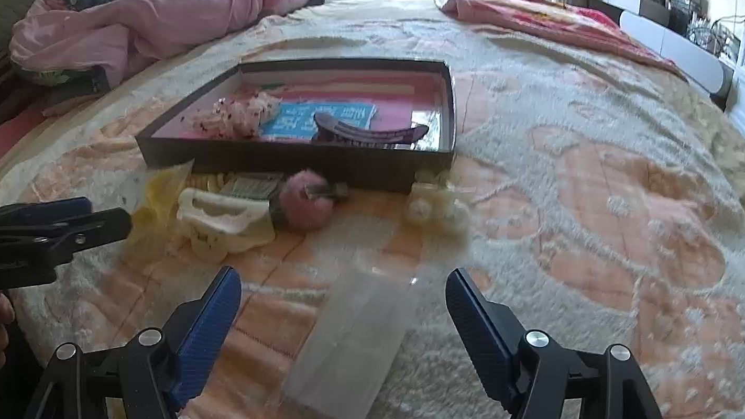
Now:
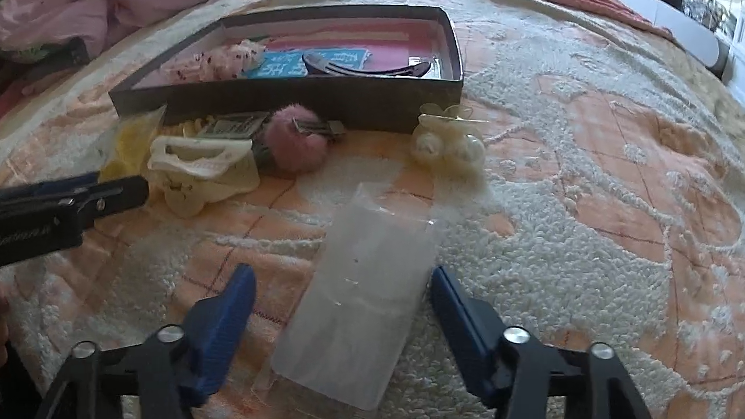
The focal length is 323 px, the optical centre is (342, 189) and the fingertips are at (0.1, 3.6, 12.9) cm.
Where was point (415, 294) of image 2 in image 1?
[397, 337]
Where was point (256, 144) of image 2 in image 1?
[272, 204]
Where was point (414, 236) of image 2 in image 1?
[400, 292]
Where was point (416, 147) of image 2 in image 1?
[409, 211]
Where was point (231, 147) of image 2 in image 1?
[251, 207]
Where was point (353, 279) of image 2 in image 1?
[348, 326]
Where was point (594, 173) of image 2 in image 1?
[572, 230]
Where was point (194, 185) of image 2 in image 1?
[219, 238]
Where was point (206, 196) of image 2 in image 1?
[229, 247]
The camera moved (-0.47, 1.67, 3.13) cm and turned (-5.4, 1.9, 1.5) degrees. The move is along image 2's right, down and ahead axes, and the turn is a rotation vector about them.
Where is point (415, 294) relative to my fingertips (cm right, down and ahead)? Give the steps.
Same point in image 1: (397, 337)
Lens distortion: small
With the camera's turn undone = (397, 337) rotated by (5.4, -1.9, -1.5) degrees = (388, 300)
Parallax in x = 388 - 415 = -27 px
Pixels from centre = 388 - 342 = 46 px
Depth = (focal length × move right - pixels from centre × move ahead) / parallax = (323 × (-0.47) - 46 × 3.13) / (-27) = (-151.81 - 143.98) / (-27) = -295.79 / (-27) = 11.0 cm
Right of the camera ≈ 2.6 cm
Down from the camera ≈ 3.8 cm
Offset = (right, down, depth) - fingertips = (2.6, 3.8, 11.0) - (0.1, 3.6, 12.9) = (2.5, 0.2, -1.9) cm
Would closing now pinch that exact spot? maybe
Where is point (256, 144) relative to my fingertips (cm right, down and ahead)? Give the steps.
Same point in image 1: (272, 204)
Lens distortion: too large to triangulate
Depth by eye ≈ 17.1 cm
Right of the camera ≈ -4.7 cm
Down from the camera ≈ -2.5 cm
Offset = (right, down, depth) - fingertips = (-4.7, -2.5, 17.1) - (0.1, 3.6, 12.9) = (-4.8, -6.1, 4.2) cm
Would closing now pinch that exact spot? no
